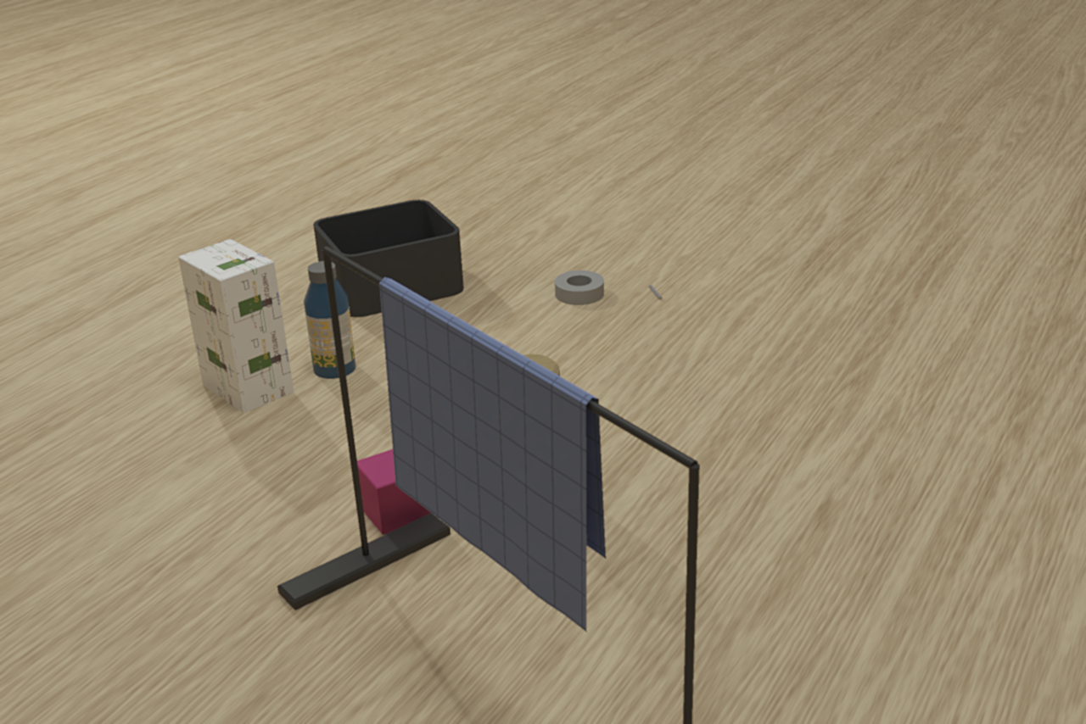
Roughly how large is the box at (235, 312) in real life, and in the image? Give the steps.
Real size ≈ 18.2 cm
Endpoints: (222, 241), (254, 408)
Size in pixels = sqrt((254 - 222)^2 + (408 - 241)^2) = 170 px
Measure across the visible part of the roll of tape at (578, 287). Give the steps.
Real size ≈ 6.0 cm
Endpoints: (555, 287), (603, 287)
Size in pixels = 603 - 555 = 48 px
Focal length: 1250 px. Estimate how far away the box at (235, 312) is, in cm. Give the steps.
Depth = focal length * real size / size in pixels = 1250 * 18.2 / 170 = 133.8 cm
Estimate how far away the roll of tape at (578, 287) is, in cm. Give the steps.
Depth = focal length * real size / size in pixels = 1250 * 6.0 / 48 = 156.2 cm
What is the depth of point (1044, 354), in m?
1.395
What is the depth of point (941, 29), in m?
2.631
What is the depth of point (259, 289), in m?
1.305
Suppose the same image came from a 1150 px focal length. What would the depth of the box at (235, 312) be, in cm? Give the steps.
Depth = focal length * real size / size in pixels = 1150 * 18.2 / 170 = 123.1 cm
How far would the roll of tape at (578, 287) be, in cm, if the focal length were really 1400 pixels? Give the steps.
Depth = focal length * real size / size in pixels = 1400 * 6.0 / 48 = 175.0 cm
